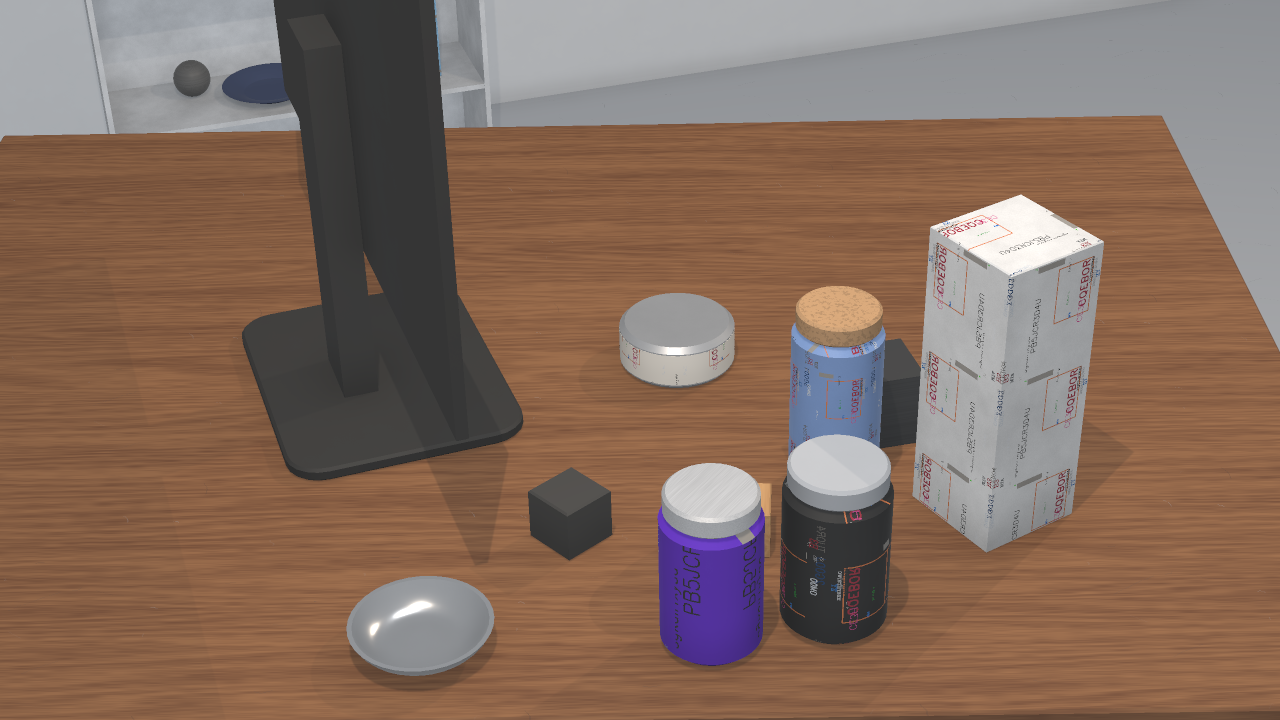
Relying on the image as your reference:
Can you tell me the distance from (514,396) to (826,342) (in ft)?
0.90

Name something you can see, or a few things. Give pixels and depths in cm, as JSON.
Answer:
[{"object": "cube", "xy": [570, 513], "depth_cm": 127.6}, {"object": "box", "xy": [1004, 369], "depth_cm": 121.7}]

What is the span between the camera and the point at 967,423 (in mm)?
1266

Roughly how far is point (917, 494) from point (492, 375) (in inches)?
12.90

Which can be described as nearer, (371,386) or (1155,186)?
(371,386)

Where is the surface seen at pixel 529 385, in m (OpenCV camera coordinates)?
(-0.081, 0.019, 1.470)

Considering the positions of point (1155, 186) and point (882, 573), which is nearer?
point (882, 573)

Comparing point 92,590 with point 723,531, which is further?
point 92,590

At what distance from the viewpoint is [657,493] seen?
135.5 centimetres

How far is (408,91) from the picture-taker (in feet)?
3.69

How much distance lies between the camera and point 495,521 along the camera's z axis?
1332 millimetres

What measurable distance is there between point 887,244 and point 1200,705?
1.858ft

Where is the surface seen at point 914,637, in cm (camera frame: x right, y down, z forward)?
(16.8, 16.9, 122.5)

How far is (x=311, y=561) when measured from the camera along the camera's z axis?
1.30 metres

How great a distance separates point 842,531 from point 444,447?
0.34 meters

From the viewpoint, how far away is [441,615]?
1245 mm

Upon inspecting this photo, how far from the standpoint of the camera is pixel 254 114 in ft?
10.09

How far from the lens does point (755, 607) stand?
119.2 centimetres
